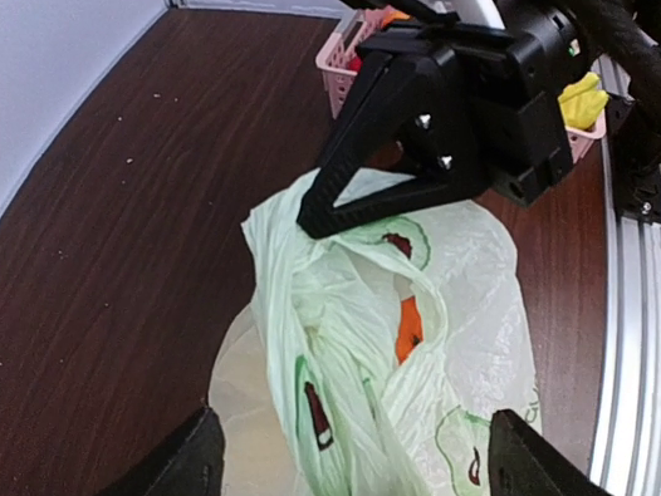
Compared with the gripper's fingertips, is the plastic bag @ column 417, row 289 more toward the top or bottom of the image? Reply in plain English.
The plastic bag @ column 417, row 289 is closer to the top edge than the gripper's fingertips.
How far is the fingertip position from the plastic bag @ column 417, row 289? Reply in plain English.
86 mm.
